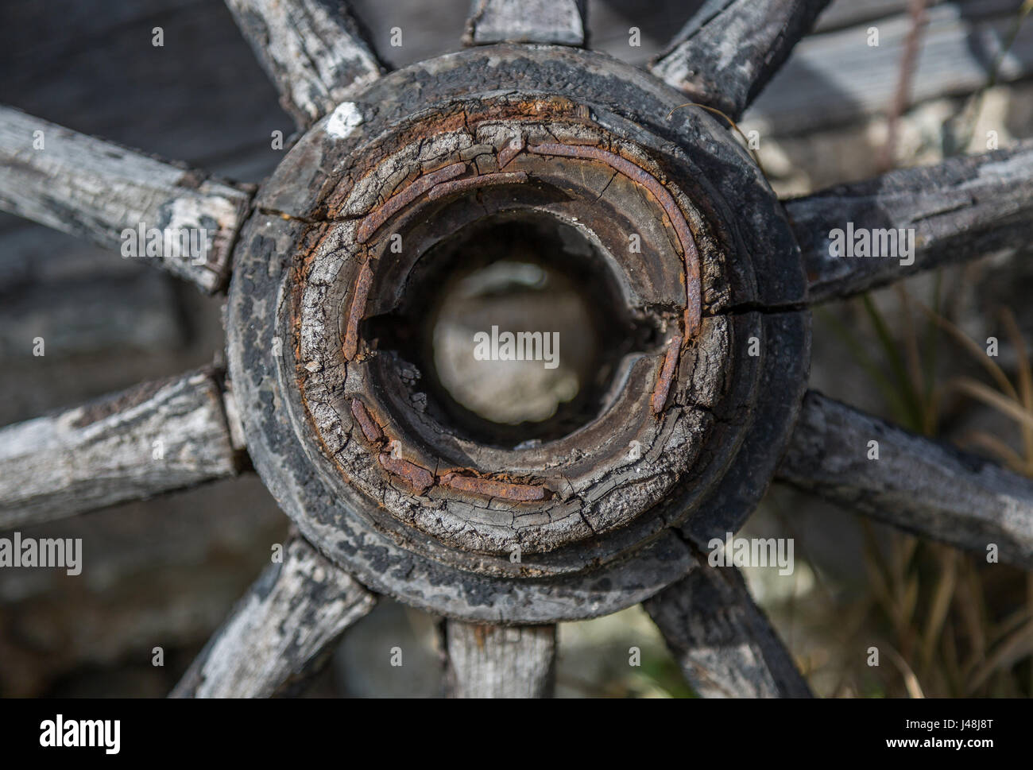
Give the depth of the point at <676, 623> relative to the camera.
485 mm
Estimate the real-world distance between the wagon wheel hub at pixel <471, 212> and the point at <215, 387>.
135 mm
depth of the point at <215, 387>
480 mm
How much distance separates the camera from the wagon wheel hub?
445 mm
Need depth of the point at <394, 157> from the camera.
429 mm
The point at <99, 196> is less than 1000 mm from camera, true? Return a boolean.
true
